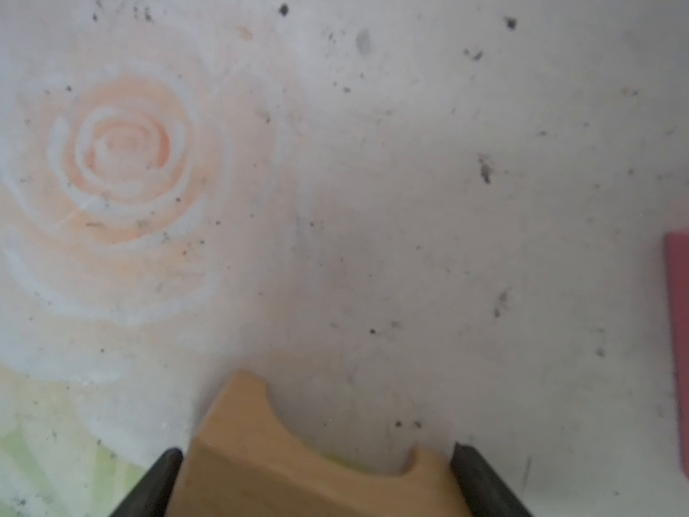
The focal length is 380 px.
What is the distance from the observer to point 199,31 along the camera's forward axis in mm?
87

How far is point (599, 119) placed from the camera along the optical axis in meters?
0.092

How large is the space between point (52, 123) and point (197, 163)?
36 mm

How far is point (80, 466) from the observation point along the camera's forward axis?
10.1cm

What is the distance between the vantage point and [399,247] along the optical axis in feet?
0.312

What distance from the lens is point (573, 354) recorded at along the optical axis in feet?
0.329

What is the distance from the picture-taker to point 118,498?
4.03 inches

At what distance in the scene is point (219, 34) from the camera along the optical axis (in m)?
0.087

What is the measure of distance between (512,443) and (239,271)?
0.081m

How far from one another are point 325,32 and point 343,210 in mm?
39

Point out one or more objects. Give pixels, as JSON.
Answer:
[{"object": "tan arch-shaped wood block", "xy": [316, 505]}]

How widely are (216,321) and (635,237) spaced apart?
0.340ft

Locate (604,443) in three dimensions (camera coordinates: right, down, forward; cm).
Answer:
(6.6, 4.4, 10.4)

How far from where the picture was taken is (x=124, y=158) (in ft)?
0.295

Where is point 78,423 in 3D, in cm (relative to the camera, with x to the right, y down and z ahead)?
(-7.2, 4.1, 9.9)
